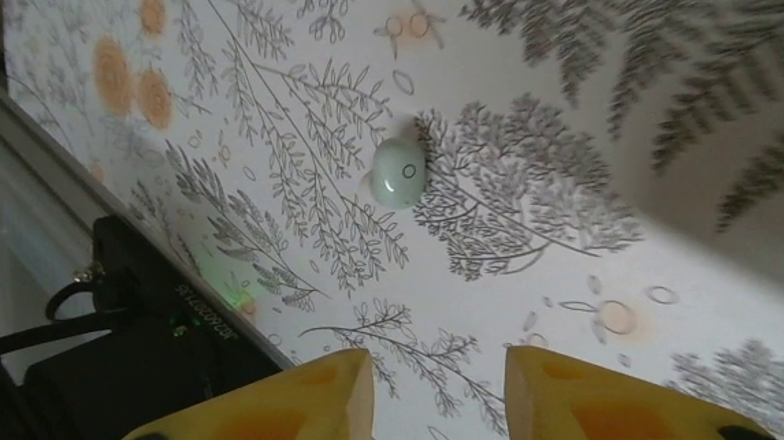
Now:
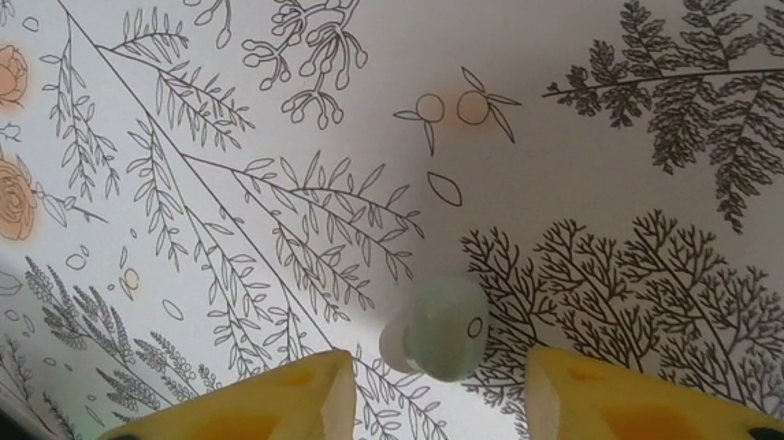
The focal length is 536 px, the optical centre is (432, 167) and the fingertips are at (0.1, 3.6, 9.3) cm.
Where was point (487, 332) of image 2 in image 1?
[428, 182]
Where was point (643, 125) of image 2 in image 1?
[516, 33]
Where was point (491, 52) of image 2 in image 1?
out of view
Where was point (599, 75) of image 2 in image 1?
[491, 0]
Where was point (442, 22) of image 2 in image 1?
out of view
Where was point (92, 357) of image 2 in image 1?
[204, 208]
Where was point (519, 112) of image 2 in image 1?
[445, 27]
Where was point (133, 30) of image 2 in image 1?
out of view
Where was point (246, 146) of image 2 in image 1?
[289, 57]
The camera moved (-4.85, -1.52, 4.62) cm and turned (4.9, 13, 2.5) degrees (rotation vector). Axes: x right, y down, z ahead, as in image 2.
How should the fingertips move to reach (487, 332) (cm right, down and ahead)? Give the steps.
In image 1: (428, 182)
Lens distortion: small
Without the rotation = (428, 182) rotated by (-4.9, -13, -2.5) degrees = (305, 232)
Parallax in x = 305 - 487 = -182 px
Pixels from centre = 305 - 432 = -127 px
Depth = (focal length × move right - pixels from centre × move ahead) / parallax = (536 × (-4.85) - (-127) × 4.62) / (-182) = (-2599.6 - (-586.74)) / (-182) = -2012.86 / (-182) = 11.1 cm
Right of the camera = (x - centre x) × depth / focal length = (487 - 432) × 11.1 / 536 = 1.1 cm
Down from the camera = (y - centre y) × depth / focal length = (332 - 167) × 11.1 / 536 = 3.4 cm
Offset = (right, down, depth) - fingertips = (1.1, 3.4, 11.1) - (0.1, 3.6, 9.3) = (1.0, -0.2, 1.8) cm
Between the fingers? no
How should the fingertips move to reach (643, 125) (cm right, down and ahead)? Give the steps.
In image 1: (516, 33)
Lens distortion: small
Without the rotation = (516, 33) rotated by (-4.9, -13, -2.5) degrees = (388, 81)
Parallax in x = 388 - 643 = -255 px
Pixels from centre = 388 - 432 = -44 px
Depth = (focal length × move right - pixels from centre × move ahead) / parallax = (536 × (-4.85) - (-44) × 4.62) / (-255) = (-2599.6 - (-203.28)) / (-255) = -2396.32 / (-255) = 9.4 cm
Right of the camera = (x - centre x) × depth / focal length = (643 - 432) × 9.4 / 536 = 3.7 cm
Down from the camera = (y - centre y) × depth / focal length = (125 - 167) × 9.4 / 536 = -0.7 cm
Offset = (right, down, depth) - fingertips = (3.7, -0.7, 9.4) - (0.1, 3.6, 9.3) = (3.6, -4.3, 0.1) cm
Between the fingers? no
